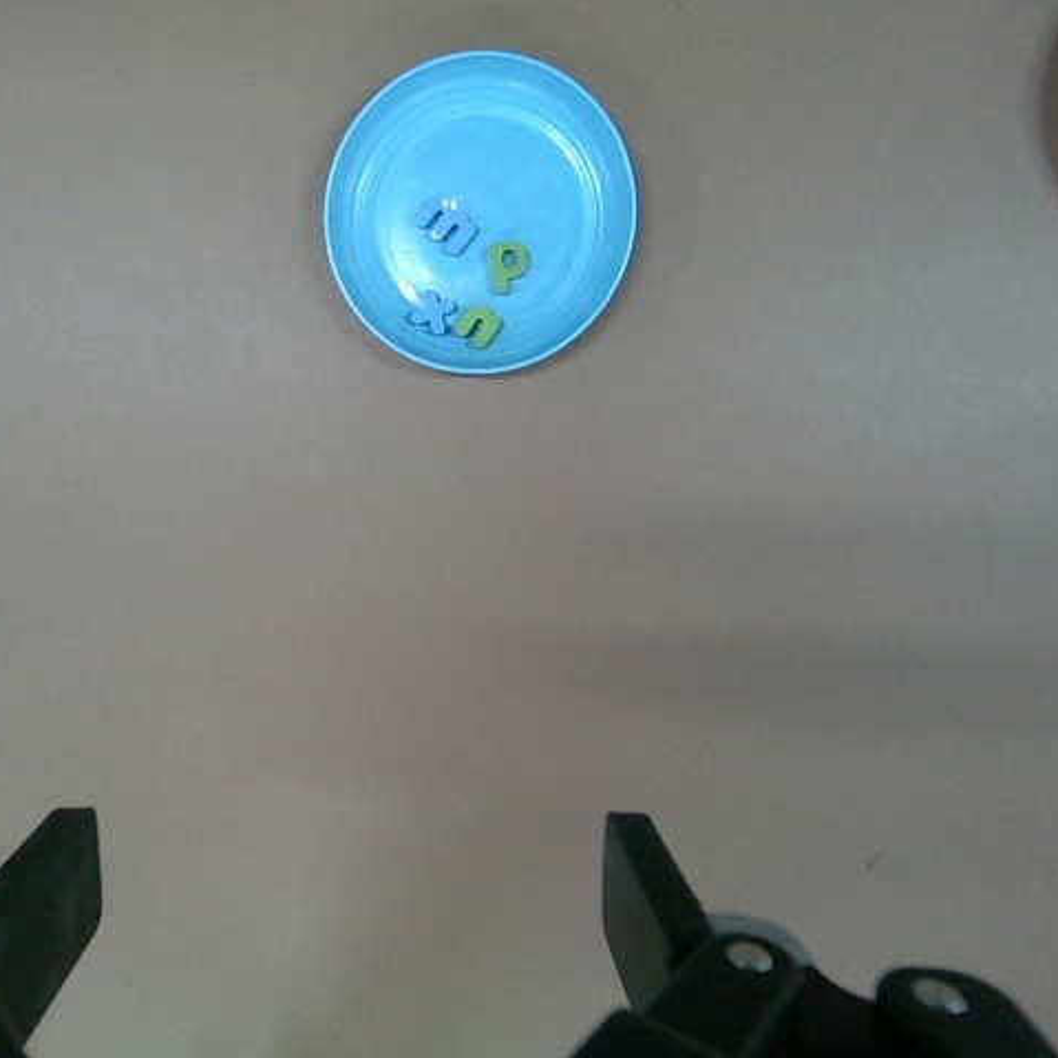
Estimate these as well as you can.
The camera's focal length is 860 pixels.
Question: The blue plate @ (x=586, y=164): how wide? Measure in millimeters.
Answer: The breadth of the blue plate @ (x=586, y=164) is about 200 millimeters.

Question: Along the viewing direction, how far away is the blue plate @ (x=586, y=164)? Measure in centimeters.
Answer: From the viewpoint of this photo, the blue plate @ (x=586, y=164) is 54.6 centimeters away.

